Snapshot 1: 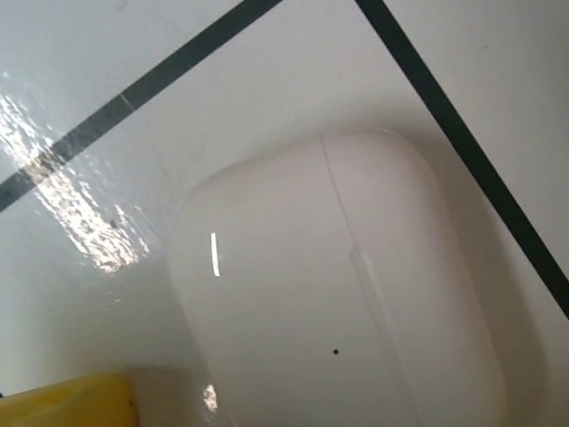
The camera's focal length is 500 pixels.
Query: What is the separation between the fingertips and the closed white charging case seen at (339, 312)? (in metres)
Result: 0.027 m
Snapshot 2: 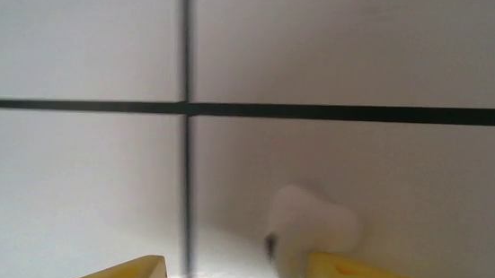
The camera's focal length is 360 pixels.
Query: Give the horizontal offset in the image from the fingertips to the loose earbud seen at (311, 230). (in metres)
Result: Right: 0.021 m
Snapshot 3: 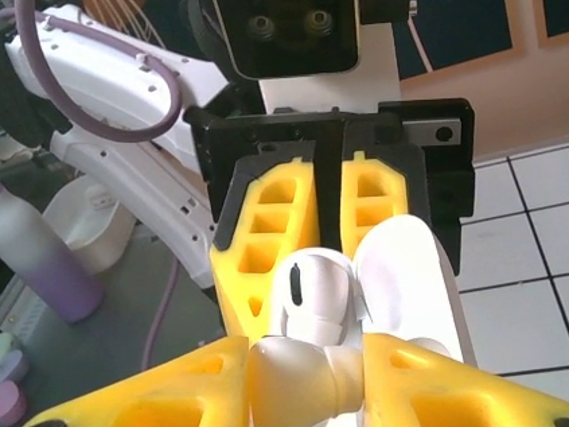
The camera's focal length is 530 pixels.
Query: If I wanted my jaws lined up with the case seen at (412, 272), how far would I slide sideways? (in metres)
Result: Right: 0.022 m
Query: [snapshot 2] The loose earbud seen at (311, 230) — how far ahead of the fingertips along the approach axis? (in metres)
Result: 0.009 m
